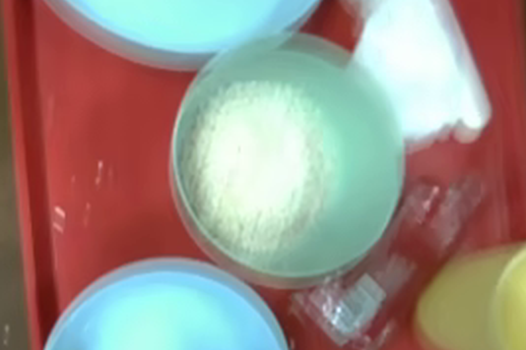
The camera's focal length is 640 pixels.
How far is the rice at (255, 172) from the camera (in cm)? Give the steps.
Real span: about 9.7 cm
Edges: (226, 251), (287, 85)
Span in the image = sqrt((287 - 226)^2 + (251 - 85)^2) = 177 px
Distance from the camera = focal length * real span / span in the image = 640 * 9.7 / 177 = 35.1 cm
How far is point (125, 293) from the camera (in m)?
0.309
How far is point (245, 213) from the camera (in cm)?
33.9
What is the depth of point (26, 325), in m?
0.329
